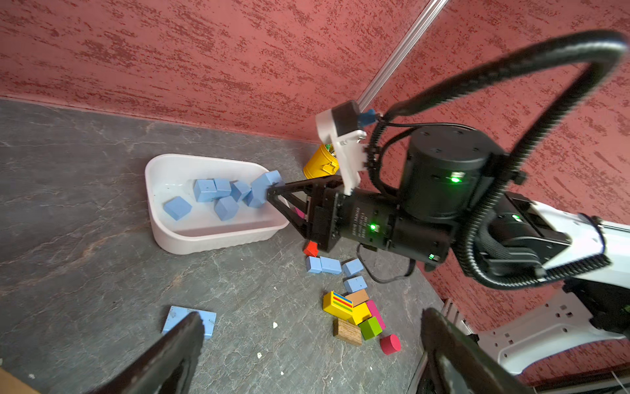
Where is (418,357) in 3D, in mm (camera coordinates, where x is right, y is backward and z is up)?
(250, -522, -358)

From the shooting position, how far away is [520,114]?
621 mm

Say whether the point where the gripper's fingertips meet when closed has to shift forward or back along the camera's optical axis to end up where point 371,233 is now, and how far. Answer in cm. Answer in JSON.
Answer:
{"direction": "forward", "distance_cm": 13.1}

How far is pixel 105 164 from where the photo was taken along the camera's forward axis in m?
0.37

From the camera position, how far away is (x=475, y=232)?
0.18 m

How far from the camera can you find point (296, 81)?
0.65 meters

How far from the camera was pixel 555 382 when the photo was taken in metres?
0.63

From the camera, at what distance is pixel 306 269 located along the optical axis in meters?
0.49

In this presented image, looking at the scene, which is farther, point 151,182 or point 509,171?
point 151,182

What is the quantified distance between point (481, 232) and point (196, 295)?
0.37 meters

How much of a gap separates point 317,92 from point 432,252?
649 millimetres

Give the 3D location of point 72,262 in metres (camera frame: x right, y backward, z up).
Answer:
(-0.300, -0.275, -0.078)

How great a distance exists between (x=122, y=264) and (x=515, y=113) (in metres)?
0.95

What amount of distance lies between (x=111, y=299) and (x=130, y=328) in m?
0.04

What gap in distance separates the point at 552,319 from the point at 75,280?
0.66 metres

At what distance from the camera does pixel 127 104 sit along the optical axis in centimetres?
46.1

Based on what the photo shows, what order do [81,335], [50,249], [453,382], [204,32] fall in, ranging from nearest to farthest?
[453,382] → [81,335] → [50,249] → [204,32]

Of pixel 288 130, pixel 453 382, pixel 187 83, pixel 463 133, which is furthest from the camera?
pixel 288 130

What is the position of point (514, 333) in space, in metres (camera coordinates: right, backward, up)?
(0.342, -0.373, -0.218)

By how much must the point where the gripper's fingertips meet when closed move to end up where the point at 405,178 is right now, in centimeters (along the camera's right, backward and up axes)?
(8.0, -9.5, 6.4)

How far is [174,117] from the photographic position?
1.759 feet

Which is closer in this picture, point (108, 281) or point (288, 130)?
point (108, 281)

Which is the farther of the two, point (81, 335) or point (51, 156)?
point (51, 156)

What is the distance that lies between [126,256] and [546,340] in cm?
63.4

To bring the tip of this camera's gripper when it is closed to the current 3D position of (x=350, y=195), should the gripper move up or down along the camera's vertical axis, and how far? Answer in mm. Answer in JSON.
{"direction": "up", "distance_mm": 50}

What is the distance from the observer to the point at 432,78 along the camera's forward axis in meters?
0.75

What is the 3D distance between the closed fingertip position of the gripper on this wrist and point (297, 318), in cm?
34.9
